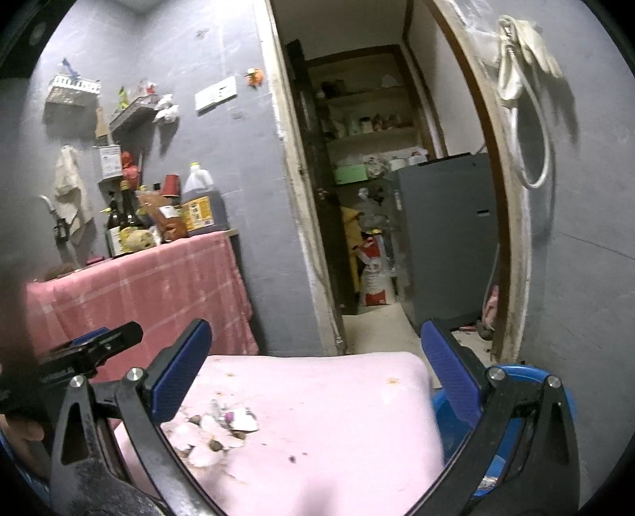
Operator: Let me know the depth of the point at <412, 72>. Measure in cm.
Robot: ~146 centimetres
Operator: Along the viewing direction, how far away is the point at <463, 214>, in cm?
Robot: ~94 centimetres
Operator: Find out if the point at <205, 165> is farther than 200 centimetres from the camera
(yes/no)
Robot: no
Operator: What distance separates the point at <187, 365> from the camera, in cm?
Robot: ~8 centimetres
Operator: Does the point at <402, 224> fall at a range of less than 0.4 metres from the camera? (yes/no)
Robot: no
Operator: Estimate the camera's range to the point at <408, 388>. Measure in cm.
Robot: ~26 centimetres
